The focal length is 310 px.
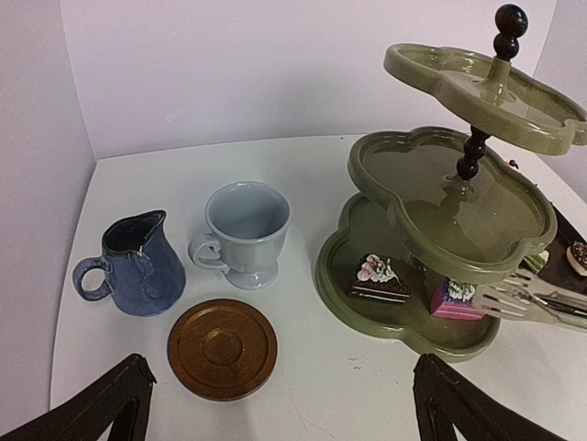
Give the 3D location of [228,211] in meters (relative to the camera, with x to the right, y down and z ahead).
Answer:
(-0.061, -0.003, 0.338)

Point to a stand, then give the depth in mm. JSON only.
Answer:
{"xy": [431, 175], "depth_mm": 317}

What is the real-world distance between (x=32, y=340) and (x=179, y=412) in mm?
168

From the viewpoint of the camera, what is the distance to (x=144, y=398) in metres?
0.09

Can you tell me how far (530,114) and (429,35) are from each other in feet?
1.47

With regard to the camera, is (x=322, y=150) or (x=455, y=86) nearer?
(x=455, y=86)

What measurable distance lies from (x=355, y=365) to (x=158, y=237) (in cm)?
23.8

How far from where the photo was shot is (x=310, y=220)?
0.44 metres

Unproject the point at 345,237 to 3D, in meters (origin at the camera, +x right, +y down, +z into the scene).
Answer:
(0.080, 0.030, 0.407)

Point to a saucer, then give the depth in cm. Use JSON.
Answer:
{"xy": [222, 347], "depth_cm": 28.7}

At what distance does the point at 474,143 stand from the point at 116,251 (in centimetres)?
35.9

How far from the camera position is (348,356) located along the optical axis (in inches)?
11.62

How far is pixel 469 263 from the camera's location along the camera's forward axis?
21.2 cm

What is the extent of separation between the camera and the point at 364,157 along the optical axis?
0.32 metres

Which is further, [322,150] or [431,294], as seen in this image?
[322,150]

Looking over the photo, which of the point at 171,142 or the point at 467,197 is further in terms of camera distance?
the point at 171,142

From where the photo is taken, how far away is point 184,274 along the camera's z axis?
35.2 centimetres

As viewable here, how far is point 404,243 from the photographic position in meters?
0.24

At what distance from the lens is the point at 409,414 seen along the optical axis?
24.8 cm

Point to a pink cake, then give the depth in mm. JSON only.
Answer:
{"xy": [450, 299], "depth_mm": 309}

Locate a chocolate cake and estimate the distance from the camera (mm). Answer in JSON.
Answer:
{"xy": [378, 277], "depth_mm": 332}
